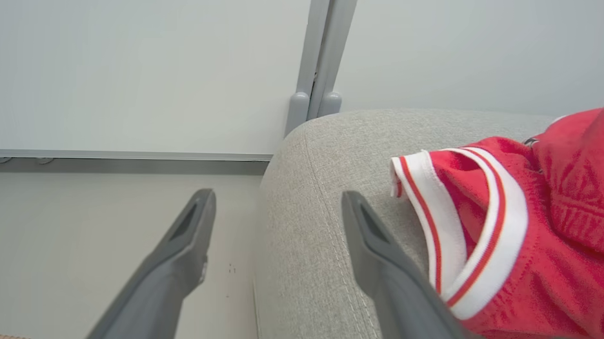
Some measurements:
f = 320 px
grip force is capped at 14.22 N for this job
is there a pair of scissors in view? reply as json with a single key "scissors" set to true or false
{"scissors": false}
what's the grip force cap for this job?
14.22 N
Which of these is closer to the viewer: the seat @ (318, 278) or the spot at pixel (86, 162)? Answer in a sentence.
The seat @ (318, 278) is nearer.
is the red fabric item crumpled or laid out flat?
crumpled
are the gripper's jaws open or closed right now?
open
